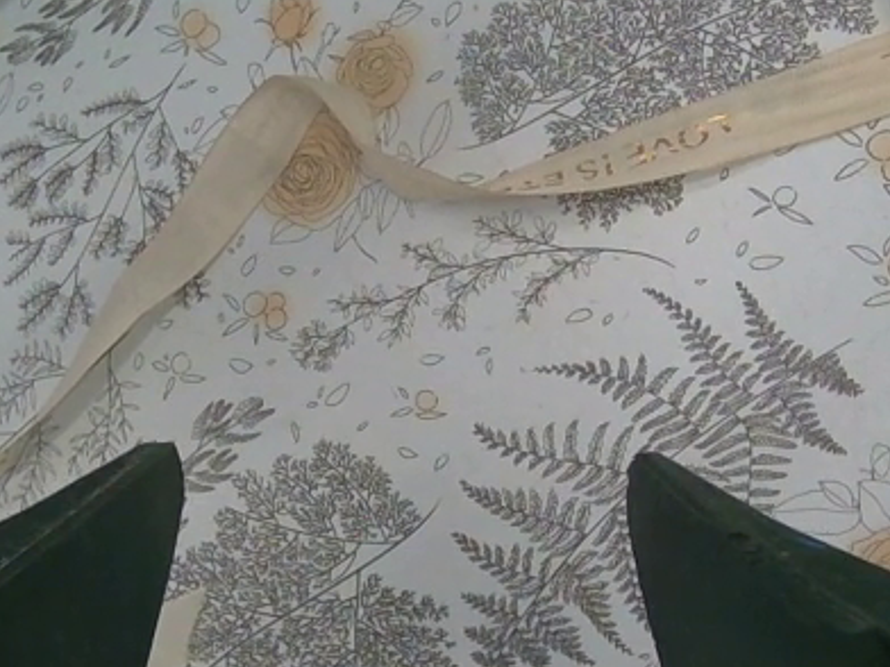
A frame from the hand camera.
Q1. Can you estimate how wide the rose at pixel (314, 191) actually is? In inches, please. Reply in plain English.
A1. The rose at pixel (314, 191) has a width of 1.0 inches.

Q2. I need the length of the rose at pixel (314, 191). In inches, please. Reply in plain English.
A2. The true length of the rose at pixel (314, 191), not its pixel size, is 1.4 inches.

Q3. Determine whether the cream ribbon or the rose at pixel (314, 191) is closer to the camera. Reply in plain English.
A3. Comparing the cream ribbon and the rose at pixel (314, 191), the smaller distance from the camera belongs to the cream ribbon.

